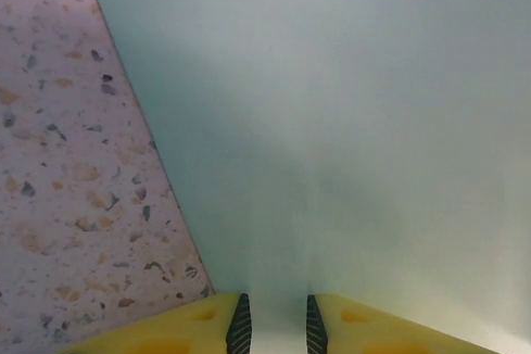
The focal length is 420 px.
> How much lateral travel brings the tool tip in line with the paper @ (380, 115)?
right by 2.3 centimetres
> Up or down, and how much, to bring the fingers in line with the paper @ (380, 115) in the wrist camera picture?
up by 3.7 centimetres
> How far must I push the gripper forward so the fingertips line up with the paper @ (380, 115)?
around 2.4 centimetres
